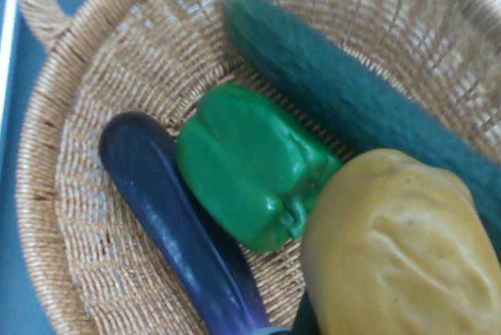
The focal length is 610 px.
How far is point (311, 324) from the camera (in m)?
0.142
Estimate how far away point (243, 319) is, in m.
0.323
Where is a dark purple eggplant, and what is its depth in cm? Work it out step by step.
Location: (136, 148)
Edges: (156, 246), (207, 214)
Size in pixels = sqrt((207 - 156)^2 + (246 - 214)^2) = 60 px
Actual size: about 3.2 cm
Depth = focal length * actual size / size in pixels = 610 * 3.2 / 60 = 32.5 cm
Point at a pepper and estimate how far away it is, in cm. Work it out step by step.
Location: (251, 164)
Edges: (210, 213), (293, 118)
Size in pixels = sqrt((293 - 210)^2 + (213 - 118)^2) = 126 px
Actual size: about 6.5 cm
Depth = focal length * actual size / size in pixels = 610 * 6.5 / 126 = 31.5 cm
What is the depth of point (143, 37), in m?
0.341
